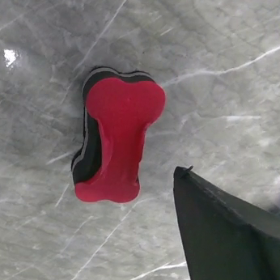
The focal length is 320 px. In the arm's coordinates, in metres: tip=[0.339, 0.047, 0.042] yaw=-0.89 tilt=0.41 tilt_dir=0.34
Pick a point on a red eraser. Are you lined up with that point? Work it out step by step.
Red eraser: at (117, 137)
Spot straight below the gripper: (78, 142)
Error right in the picture ≈ 0.019 m
Error up in the picture ≈ 0.012 m
Picture right, in the arm's axes = (cos(yaw), sin(yaw)) = (cos(-0.89), sin(-0.89)) = (0.629, -0.777)
Picture up, in the arm's axes = (-sin(yaw), cos(yaw)) = (0.777, 0.629)
Move = error right * picture right + error up * picture up = 0.019 * (0.629, -0.777) + 0.012 * (0.777, 0.629) = (0.021, -0.007) m
New position = tip + move = (0.339, 0.047) + (0.021, -0.007) = (0.360, 0.040) m
Length of the move = sqrt(0.021^2 + (-0.007)^2) = 0.022 m
Lined up (within 0.02 m)? 0.022 >= 0.02, so no
